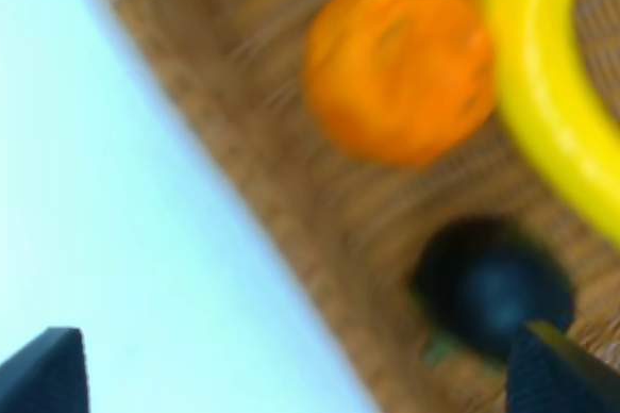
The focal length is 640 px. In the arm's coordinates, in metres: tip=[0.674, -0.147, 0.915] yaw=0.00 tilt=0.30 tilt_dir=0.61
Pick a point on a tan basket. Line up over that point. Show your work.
Tan basket: at (217, 9)
Spot straight below the gripper: (191, 179)
Offset right in the picture ~ 0.013 m
Offset up in the picture ~ 0.073 m
Picture right, in the arm's axes = (cos(yaw), sin(yaw)) = (cos(0.00), sin(0.00)) = (1.000, 0.000)
Picture up, in the arm's axes = (-sin(yaw), cos(yaw)) = (0.000, 1.000)
Move = offset right * picture right + offset up * picture up = 0.013 * (1.000, 0.000) + 0.073 * (0.000, 1.000) = (0.013, 0.073) m
Target = tip + move = (0.674, -0.147) + (0.013, 0.073) = (0.687, -0.074) m
Length of the move = sqrt(0.013**2 + 0.073**2) = 0.074 m
Lined up to begin with (within 0.02 m)? 0.074 >= 0.02, so no
